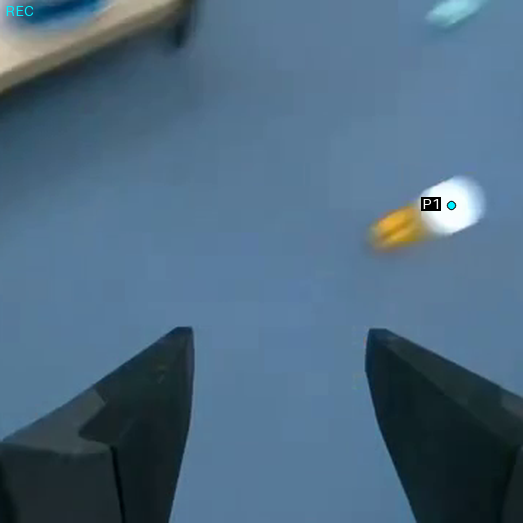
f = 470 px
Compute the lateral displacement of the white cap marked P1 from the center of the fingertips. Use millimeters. 97 millimetres to the right
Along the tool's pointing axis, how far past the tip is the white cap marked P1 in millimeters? 139 millimetres
